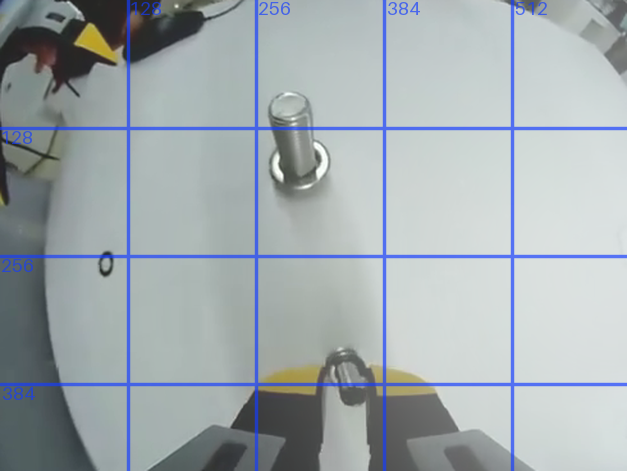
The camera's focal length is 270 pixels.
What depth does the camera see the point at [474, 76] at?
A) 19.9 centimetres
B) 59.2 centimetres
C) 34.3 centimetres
A
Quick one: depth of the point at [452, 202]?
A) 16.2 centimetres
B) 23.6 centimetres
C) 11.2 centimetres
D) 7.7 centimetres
A
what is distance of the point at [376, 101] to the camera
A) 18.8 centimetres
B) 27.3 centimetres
A
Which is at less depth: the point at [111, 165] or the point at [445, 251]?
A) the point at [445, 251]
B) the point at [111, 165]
A
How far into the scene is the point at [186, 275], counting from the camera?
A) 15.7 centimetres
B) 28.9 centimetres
A
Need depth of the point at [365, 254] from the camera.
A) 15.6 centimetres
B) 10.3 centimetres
A
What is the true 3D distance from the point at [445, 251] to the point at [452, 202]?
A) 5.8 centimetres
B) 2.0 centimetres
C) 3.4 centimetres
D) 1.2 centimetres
C
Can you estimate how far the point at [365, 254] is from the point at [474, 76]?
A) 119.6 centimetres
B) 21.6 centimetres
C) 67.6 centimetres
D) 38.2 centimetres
B
